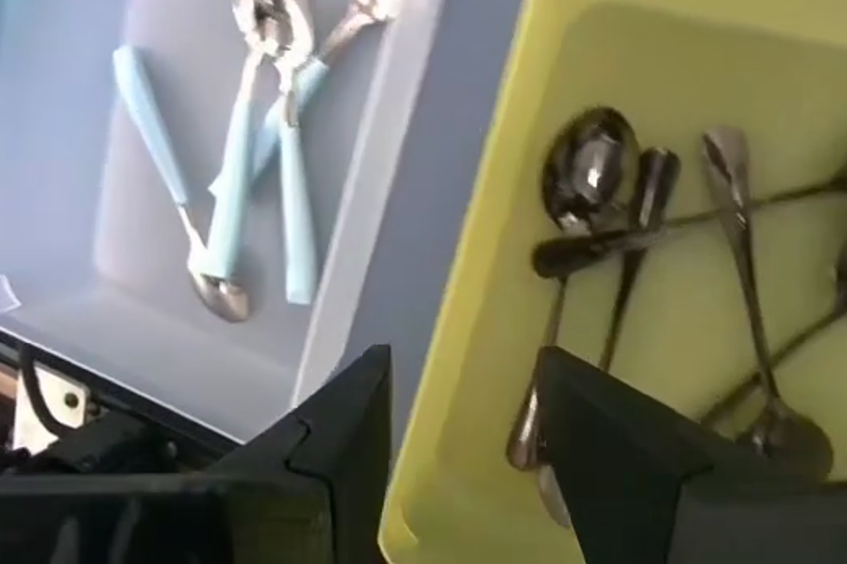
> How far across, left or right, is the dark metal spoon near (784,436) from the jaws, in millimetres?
Best guess: 146 mm right.
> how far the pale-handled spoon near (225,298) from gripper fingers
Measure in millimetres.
220 mm.
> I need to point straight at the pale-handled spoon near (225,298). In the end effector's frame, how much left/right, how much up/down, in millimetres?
Move 119 mm left and 56 mm down.
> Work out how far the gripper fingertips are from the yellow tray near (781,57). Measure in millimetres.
It measures 193 mm.
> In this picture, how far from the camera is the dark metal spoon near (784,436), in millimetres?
224 mm from the camera.
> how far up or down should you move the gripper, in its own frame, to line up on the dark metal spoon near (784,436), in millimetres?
Approximately 85 mm down.
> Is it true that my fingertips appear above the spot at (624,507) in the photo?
Yes.
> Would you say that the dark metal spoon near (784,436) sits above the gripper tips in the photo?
No.
